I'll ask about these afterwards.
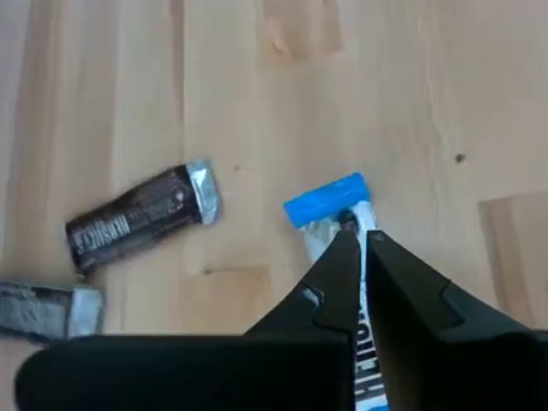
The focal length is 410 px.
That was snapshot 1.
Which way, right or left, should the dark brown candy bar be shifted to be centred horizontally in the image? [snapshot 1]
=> right
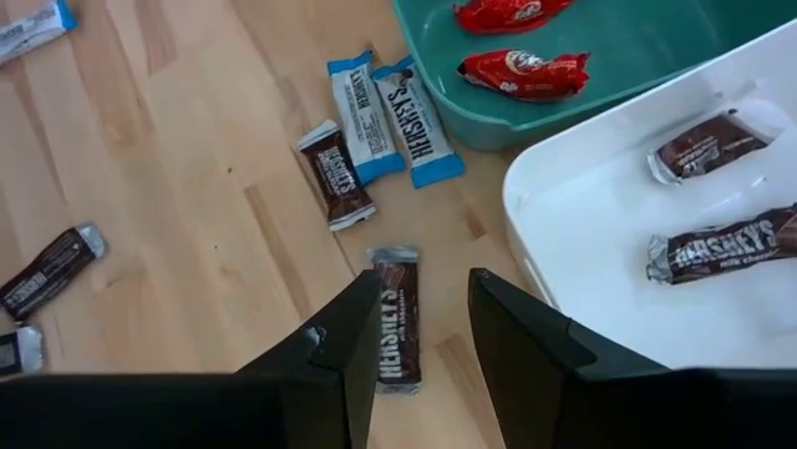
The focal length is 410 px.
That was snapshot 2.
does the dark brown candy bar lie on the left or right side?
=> right
